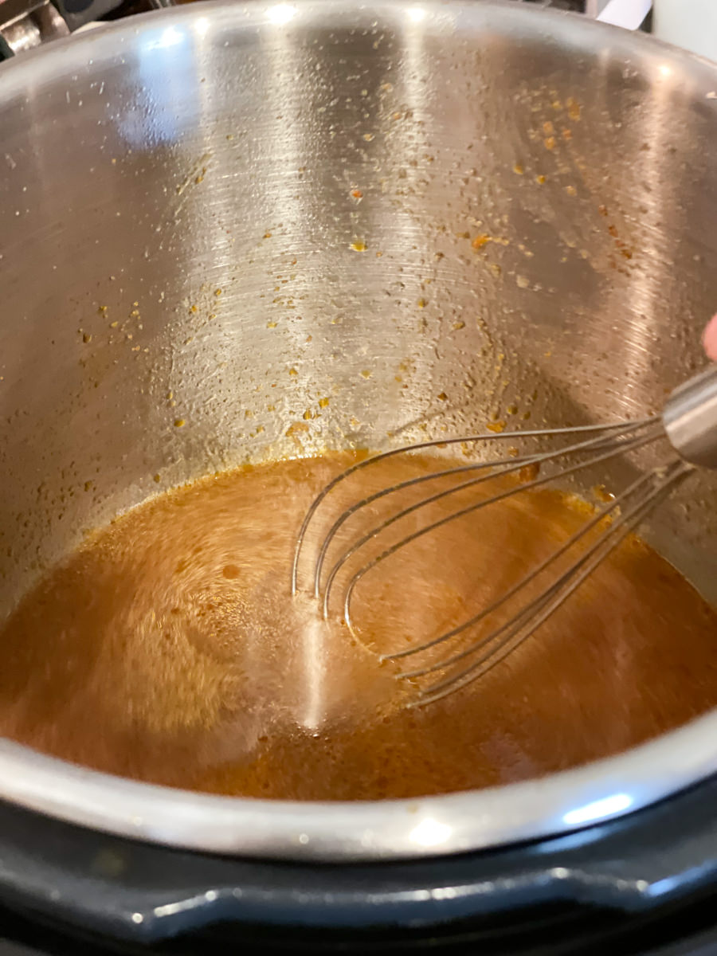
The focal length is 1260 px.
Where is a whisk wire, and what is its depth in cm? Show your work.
Pixel: (435, 444)
Endpoints: (306, 513), (656, 416)
Size in pixels = √((656 − 306)² + (513 − 416)²) = 363 px
True size ≈ 10.3 cm
Depth = focal length × true size ÷ size in pixels = 1260 × 10.3 ÷ 363 = 35.8 cm
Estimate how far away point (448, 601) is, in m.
0.35
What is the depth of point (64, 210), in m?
0.32
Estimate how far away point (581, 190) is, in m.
0.33
